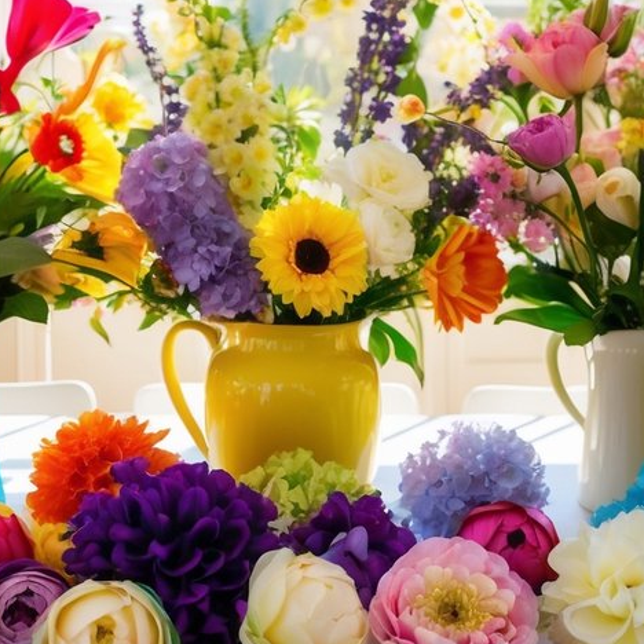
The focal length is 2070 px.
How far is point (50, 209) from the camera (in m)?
1.601
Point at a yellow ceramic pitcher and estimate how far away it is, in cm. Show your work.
Pixel: (281, 395)
Opposite edges: (164, 376), (377, 406)
Size in pixels = √((377 - 164)² + (406 - 376)²) = 215 px
Physical size ≈ 16.7 cm
Distance from the camera = focal length · physical size / size in pixels = 2070 · 16.7 / 215 = 160.8 cm
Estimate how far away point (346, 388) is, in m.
1.605
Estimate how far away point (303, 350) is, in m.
1.598
